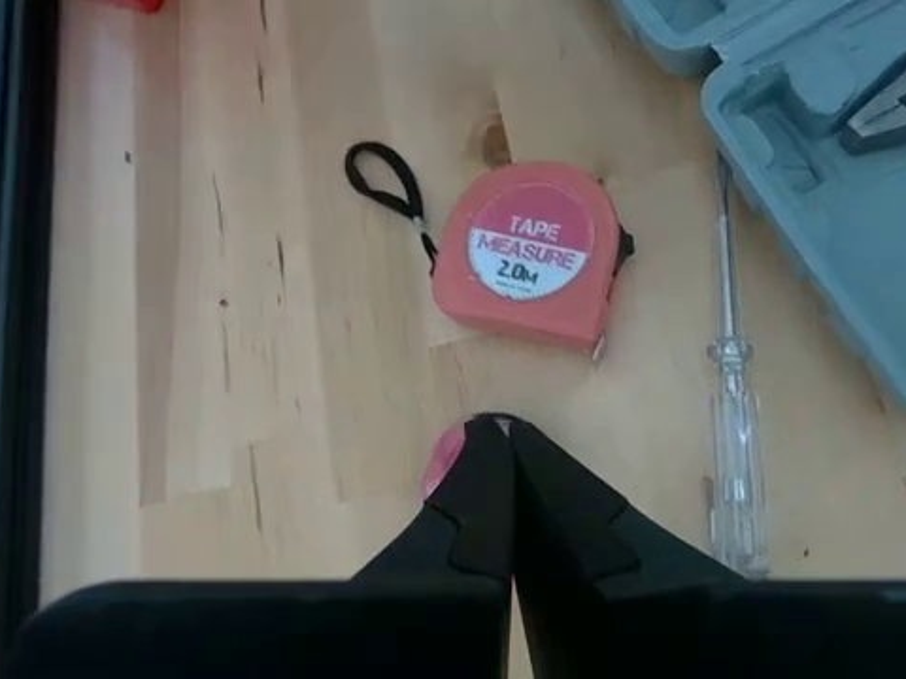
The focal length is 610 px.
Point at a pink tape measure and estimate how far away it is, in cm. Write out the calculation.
Pixel: (527, 259)
Edges: (460, 319), (498, 169)
Span in pixels = √((498 - 460)² + (319 - 169)²) = 155 px
True span ≈ 5.3 cm
Distance = focal length × true span / span in pixels = 610 × 5.3 / 155 = 20.9 cm
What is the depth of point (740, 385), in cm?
18.5
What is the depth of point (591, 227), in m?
0.193
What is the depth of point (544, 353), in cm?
20.8
